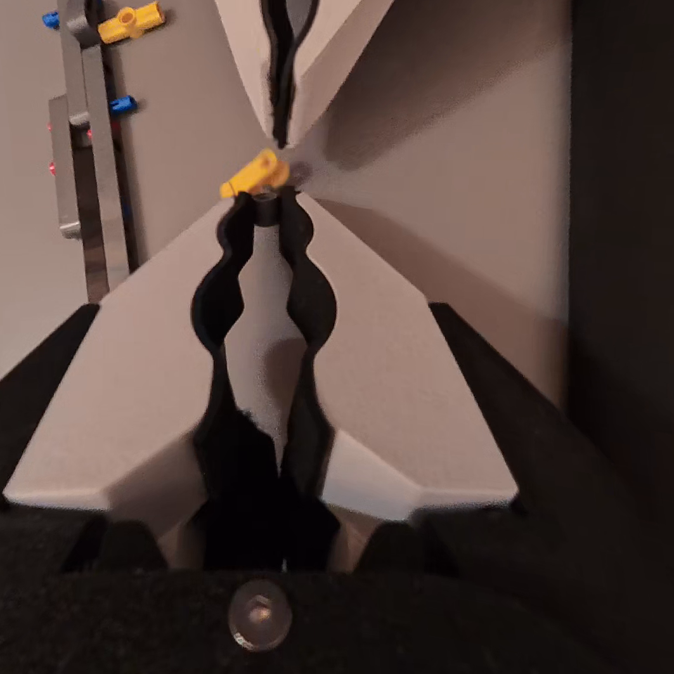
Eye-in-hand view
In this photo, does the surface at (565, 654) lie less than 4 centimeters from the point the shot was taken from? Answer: Nope.
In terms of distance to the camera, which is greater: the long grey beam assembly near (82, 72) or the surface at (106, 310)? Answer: The long grey beam assembly near (82, 72).
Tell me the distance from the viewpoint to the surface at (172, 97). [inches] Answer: 6.4 inches.
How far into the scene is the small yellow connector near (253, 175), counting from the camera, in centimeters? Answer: 14.6 centimeters.
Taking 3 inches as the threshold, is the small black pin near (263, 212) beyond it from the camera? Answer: Yep.
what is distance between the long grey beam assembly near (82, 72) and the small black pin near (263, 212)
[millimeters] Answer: 99 millimeters.
